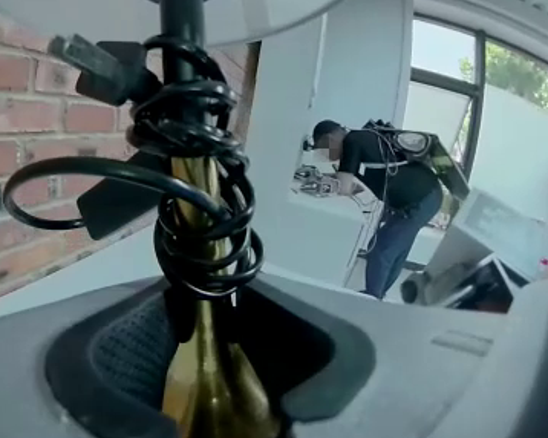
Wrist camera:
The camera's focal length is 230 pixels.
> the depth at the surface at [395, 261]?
about 151.9 cm
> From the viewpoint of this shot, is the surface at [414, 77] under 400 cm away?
yep
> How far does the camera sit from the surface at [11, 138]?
about 16.5 cm
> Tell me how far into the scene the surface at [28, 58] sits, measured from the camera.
about 14.0 cm
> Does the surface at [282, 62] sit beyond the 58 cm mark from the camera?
yep
